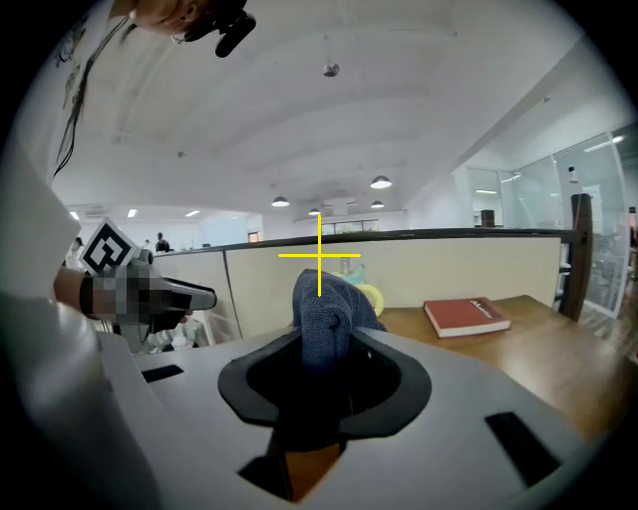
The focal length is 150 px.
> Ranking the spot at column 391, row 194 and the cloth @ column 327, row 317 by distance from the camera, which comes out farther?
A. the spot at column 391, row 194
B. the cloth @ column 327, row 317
A.
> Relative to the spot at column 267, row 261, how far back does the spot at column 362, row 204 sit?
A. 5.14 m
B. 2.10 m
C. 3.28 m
A.
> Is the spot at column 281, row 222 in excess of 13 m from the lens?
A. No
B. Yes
A.
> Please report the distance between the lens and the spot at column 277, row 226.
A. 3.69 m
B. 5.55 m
B.
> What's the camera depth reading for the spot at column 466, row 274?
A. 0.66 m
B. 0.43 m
B.
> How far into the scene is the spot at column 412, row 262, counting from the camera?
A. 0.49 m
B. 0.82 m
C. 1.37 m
A.
